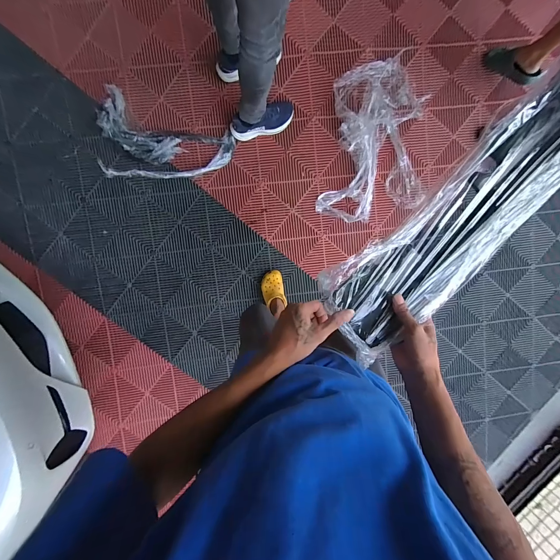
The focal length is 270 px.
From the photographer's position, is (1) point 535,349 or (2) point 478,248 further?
(1) point 535,349

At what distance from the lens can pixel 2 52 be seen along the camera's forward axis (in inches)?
47.58

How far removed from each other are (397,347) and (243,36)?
2.993 ft

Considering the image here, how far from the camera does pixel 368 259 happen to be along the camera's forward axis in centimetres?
46.2

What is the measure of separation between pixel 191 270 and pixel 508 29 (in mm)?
2039

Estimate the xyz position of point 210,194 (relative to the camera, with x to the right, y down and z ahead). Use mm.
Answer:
(-345, -424, 1324)

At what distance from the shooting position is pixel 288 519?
0.189 m

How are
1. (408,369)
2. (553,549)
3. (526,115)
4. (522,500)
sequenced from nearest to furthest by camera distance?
(408,369) < (526,115) < (553,549) < (522,500)

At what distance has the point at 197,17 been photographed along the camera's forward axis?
1220 mm

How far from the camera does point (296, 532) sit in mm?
182

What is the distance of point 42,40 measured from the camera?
121.2cm

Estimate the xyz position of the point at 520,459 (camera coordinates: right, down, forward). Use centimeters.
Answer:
(145.4, 108.2, 162.0)

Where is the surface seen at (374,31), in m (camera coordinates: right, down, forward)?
(0.460, -1.207, 1.306)

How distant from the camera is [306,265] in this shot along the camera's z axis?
55.14 inches

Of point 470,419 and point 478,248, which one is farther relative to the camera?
point 470,419

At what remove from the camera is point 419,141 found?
1.357 metres

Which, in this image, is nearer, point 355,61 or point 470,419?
point 355,61

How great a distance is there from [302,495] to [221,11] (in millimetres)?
1305

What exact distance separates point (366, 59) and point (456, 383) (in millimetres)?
1778

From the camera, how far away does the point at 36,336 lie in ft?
3.403

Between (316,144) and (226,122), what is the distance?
0.450 meters

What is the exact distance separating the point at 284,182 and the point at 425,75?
2.908ft

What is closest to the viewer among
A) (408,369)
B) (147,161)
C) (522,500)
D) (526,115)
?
(408,369)
